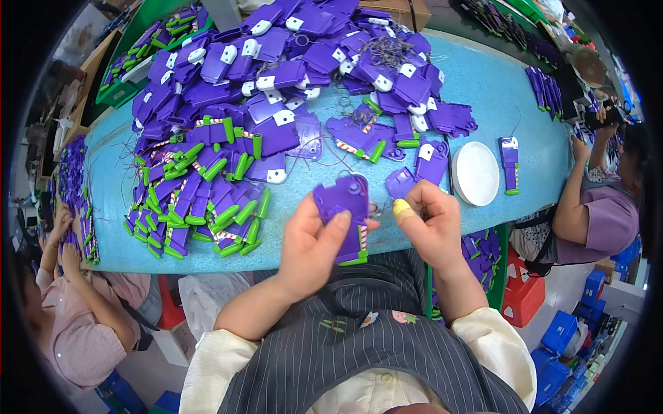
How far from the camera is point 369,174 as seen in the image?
30.9 centimetres

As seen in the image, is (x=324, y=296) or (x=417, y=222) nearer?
(x=417, y=222)

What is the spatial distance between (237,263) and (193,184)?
140 millimetres

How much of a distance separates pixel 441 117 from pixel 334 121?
0.17 meters

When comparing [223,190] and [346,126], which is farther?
[346,126]

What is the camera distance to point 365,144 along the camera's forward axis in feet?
0.95

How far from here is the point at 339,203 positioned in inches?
8.48

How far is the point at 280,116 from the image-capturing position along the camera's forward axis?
260 millimetres

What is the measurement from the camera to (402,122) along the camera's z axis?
0.30 m

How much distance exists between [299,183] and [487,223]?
0.35 metres

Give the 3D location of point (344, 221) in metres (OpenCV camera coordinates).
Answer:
(0.010, 0.011, 0.212)

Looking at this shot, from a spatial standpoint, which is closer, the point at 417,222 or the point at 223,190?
the point at 417,222

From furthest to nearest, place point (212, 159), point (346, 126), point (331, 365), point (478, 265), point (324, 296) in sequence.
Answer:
point (478, 265), point (324, 296), point (346, 126), point (212, 159), point (331, 365)

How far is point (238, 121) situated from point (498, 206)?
1.566 ft

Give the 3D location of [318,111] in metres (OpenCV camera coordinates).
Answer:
(-0.023, -0.152, 0.298)

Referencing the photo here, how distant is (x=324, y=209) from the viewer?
214 millimetres

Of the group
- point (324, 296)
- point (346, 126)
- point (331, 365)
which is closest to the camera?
point (331, 365)

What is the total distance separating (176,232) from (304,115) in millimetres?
266

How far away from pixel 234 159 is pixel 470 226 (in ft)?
1.32

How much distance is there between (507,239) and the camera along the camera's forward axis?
0.57m

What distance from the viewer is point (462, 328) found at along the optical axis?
0.25 meters

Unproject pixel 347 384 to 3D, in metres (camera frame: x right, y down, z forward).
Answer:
(0.015, 0.192, 0.175)

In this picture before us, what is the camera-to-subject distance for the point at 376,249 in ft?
1.03
